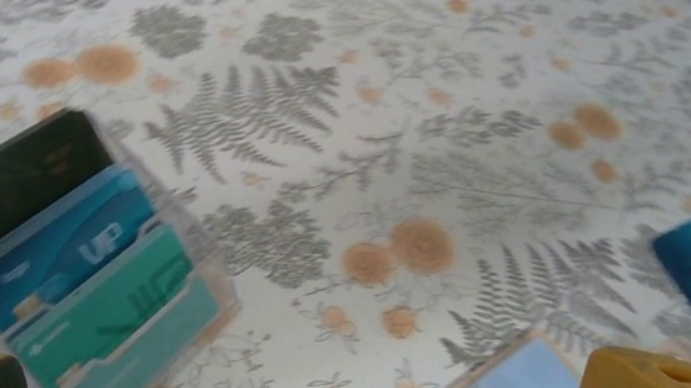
A card covers exactly one half of the image, right or left. Which half must it be if the part of the card holder at (96, 347) is hidden? -> left
Where should a robot be, right or left of the card holder at (96, 347), to push it away from the side edge of the picture it's nearest? -> left
